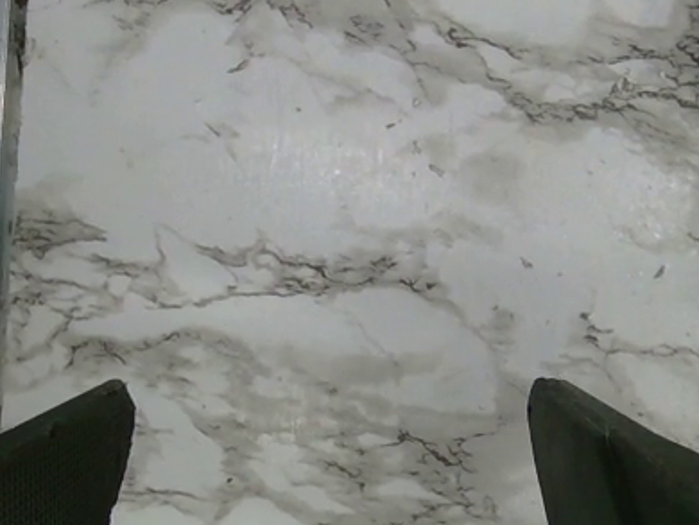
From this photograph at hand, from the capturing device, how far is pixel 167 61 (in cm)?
29.5

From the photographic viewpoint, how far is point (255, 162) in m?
0.296

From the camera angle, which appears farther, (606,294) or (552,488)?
(606,294)

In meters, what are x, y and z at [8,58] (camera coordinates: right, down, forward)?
(-0.147, -0.088, 0.310)

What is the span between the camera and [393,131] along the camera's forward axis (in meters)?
0.292

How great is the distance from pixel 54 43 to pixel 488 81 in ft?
0.588

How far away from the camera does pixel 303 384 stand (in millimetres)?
300

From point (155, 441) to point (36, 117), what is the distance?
0.146 meters

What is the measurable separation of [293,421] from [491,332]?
0.306ft

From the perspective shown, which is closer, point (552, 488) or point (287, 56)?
point (552, 488)

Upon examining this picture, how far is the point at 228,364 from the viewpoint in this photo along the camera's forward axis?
30.1 cm

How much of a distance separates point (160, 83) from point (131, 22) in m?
0.027

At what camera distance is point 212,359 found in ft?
0.988

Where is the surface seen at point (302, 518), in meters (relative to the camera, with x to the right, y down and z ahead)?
(-0.021, 0.113, 0.303)

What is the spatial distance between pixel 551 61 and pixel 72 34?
0.196 meters

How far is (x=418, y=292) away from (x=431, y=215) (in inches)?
1.28

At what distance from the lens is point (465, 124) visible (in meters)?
0.290

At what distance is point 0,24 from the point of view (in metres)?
0.312

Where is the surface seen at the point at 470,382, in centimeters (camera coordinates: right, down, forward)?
(5.2, 5.1, 29.6)

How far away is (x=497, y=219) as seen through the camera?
0.956ft
